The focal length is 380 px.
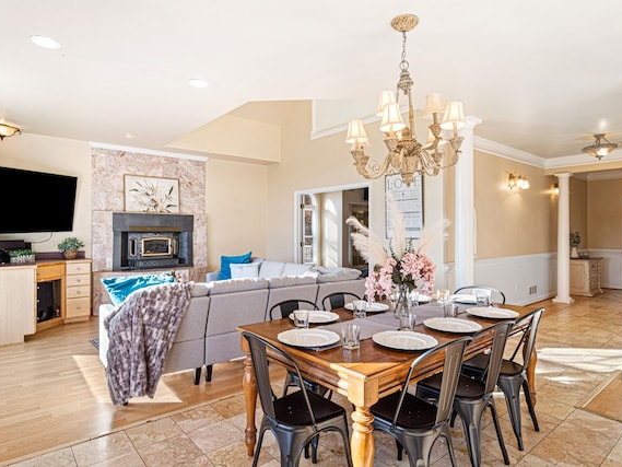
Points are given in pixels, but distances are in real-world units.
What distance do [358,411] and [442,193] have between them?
12.8ft

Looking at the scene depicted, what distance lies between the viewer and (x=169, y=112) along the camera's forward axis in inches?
174

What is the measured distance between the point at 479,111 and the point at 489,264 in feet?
8.06

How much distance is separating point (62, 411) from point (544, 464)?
3.27 metres

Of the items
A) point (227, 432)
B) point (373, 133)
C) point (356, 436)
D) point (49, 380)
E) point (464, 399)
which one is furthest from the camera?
point (373, 133)

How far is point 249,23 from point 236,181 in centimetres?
546

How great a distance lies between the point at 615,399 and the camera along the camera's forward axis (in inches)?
122

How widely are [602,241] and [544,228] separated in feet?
9.54

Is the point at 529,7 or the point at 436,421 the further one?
the point at 529,7

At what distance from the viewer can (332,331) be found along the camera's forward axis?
2204 mm

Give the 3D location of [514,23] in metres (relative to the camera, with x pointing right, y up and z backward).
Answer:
(1.32, 1.36, -2.48)

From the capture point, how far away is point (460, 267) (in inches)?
178

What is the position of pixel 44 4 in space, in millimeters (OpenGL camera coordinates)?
(-1610, 1378, -2254)

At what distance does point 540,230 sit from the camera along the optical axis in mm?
7198

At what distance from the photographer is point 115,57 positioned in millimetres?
2963

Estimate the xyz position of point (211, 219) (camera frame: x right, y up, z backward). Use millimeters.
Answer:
(-1954, 279, -7389)

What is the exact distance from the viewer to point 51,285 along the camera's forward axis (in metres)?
5.33

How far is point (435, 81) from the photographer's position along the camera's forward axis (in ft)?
11.4

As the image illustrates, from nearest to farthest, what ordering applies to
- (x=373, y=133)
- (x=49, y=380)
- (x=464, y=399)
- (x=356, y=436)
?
(x=356, y=436) < (x=464, y=399) < (x=49, y=380) < (x=373, y=133)

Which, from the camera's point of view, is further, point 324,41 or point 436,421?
point 324,41

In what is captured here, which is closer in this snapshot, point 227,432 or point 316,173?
point 227,432

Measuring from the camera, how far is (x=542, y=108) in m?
4.24

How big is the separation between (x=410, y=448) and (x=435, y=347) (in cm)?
48
